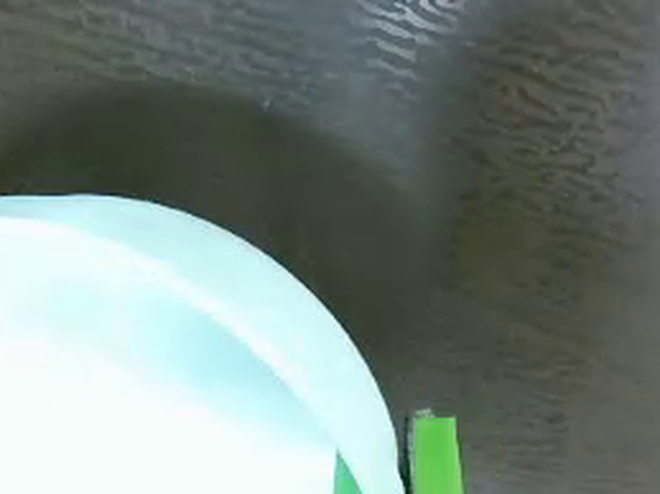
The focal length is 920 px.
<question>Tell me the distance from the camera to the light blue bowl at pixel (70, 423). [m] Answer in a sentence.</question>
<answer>Along the camera's viewing axis, the light blue bowl at pixel (70, 423) is 0.167 metres out.</answer>
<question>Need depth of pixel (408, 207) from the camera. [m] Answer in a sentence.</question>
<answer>From where the picture was taken, pixel (408, 207) is about 0.168 metres away.</answer>
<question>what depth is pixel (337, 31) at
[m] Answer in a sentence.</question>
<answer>Seen from the camera, pixel (337, 31) lies at a depth of 0.157 metres.</answer>
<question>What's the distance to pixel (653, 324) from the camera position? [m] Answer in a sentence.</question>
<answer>In camera coordinates, pixel (653, 324) has a depth of 0.168 metres.</answer>
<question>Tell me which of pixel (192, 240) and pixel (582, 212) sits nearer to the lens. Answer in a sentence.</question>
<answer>Out of pixel (192, 240) and pixel (582, 212), closest to the camera is pixel (192, 240).</answer>
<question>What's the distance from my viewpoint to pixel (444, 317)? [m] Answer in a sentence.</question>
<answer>Relative to the camera, pixel (444, 317) sits at a depth of 0.177 metres.</answer>
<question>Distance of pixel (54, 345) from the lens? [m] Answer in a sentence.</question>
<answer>From the lens, pixel (54, 345) is about 0.159 metres away.</answer>
